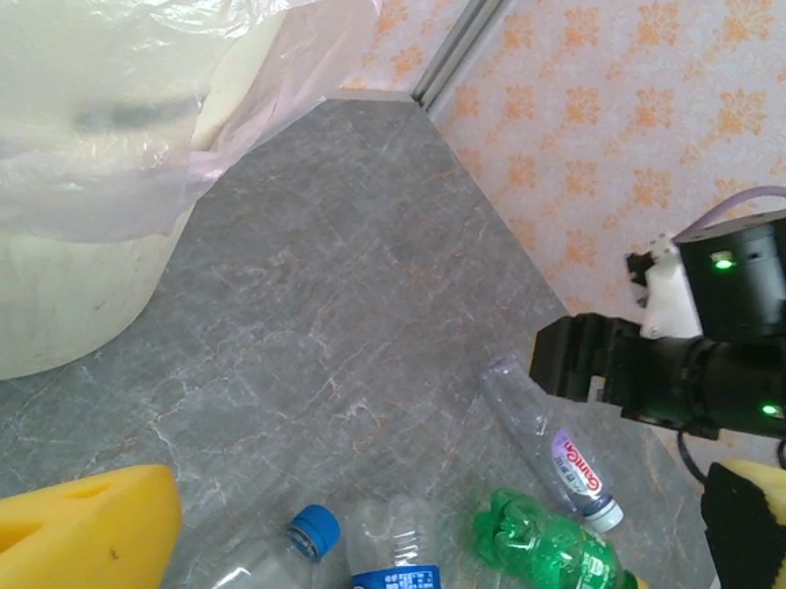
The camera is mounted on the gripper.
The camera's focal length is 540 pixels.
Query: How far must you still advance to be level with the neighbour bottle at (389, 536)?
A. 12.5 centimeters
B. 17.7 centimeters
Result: B
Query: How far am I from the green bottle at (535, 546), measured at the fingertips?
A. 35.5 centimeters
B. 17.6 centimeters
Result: A
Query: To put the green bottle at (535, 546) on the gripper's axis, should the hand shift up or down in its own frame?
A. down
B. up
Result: A
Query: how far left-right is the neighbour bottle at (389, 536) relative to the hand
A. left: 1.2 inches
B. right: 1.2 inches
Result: A
